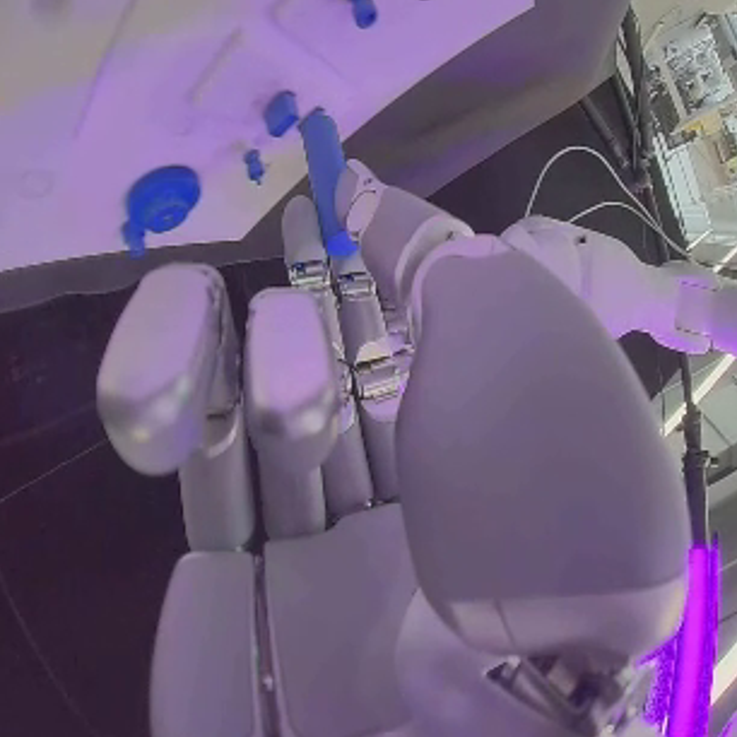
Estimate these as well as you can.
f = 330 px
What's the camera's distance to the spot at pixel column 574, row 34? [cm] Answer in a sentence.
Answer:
Seen from the camera, the spot at pixel column 574, row 34 lies at a depth of 24.1 cm.
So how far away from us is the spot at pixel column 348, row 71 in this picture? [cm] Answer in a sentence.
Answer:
The distance between the lens and the spot at pixel column 348, row 71 is 19.7 cm.
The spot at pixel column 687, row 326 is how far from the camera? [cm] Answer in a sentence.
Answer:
The spot at pixel column 687, row 326 is at a depth of 29.8 cm.
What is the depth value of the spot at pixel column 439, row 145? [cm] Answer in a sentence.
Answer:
The distance between the lens and the spot at pixel column 439, row 145 is 42.4 cm.
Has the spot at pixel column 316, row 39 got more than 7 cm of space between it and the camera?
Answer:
yes
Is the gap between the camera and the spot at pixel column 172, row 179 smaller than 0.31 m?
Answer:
yes
